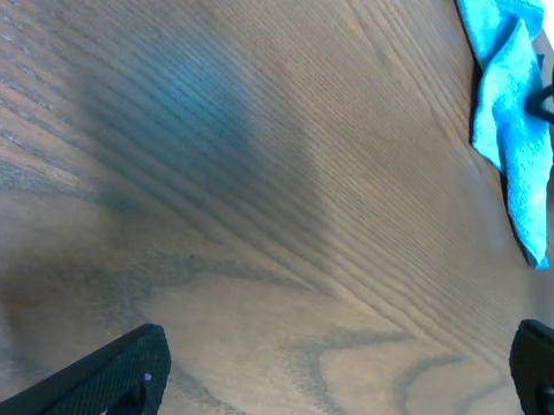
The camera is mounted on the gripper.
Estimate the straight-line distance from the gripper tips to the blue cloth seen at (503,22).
~42.3 cm.
